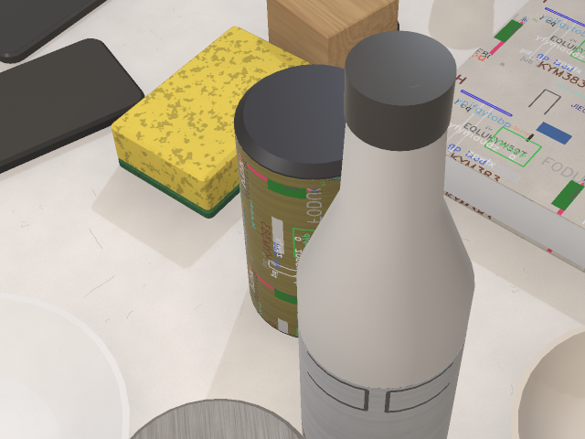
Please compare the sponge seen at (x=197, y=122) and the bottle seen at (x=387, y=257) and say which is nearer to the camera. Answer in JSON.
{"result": "bottle"}
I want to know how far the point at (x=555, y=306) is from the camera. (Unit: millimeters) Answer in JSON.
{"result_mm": 506}
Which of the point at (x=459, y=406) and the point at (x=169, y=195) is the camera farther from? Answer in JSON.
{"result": "point at (x=169, y=195)"}
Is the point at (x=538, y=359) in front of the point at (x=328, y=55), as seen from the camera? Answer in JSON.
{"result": true}
